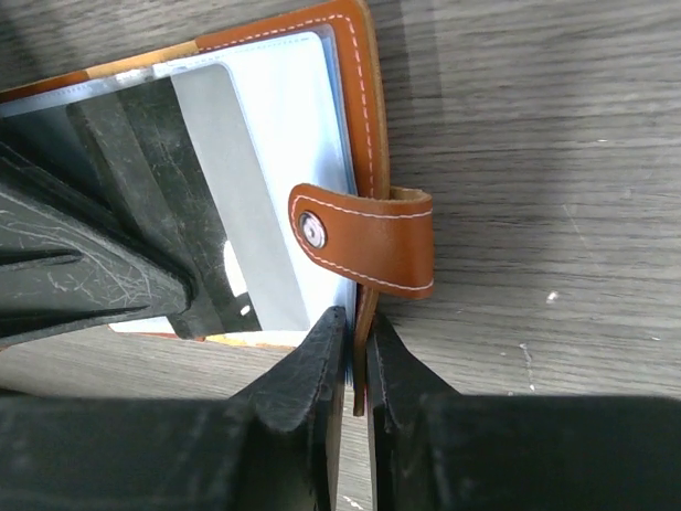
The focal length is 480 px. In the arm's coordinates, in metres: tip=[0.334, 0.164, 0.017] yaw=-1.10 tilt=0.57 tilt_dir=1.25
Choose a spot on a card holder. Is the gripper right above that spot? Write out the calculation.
Card holder: pixel (363, 234)
Spot straight below the gripper: (362, 311)
Offset right in the image ≈ 0.015 m
Offset up in the image ≈ 0.043 m
Image right, in the arm's axes = (cos(yaw), sin(yaw)) = (cos(-1.10), sin(-1.10)) = (0.454, -0.891)
Image up, in the arm's axes = (-sin(yaw), cos(yaw)) = (0.891, 0.454)
Move = offset right * image right + offset up * image up = 0.015 * (0.454, -0.891) + 0.043 * (0.891, 0.454) = (0.045, 0.006) m
Target = tip + move = (0.334, 0.164) + (0.045, 0.006) = (0.379, 0.170) m
Distance to move = sqrt(0.045^2 + 0.006^2) = 0.045 m
Lined up (within 0.02 m)? 0.045 >= 0.02, so no
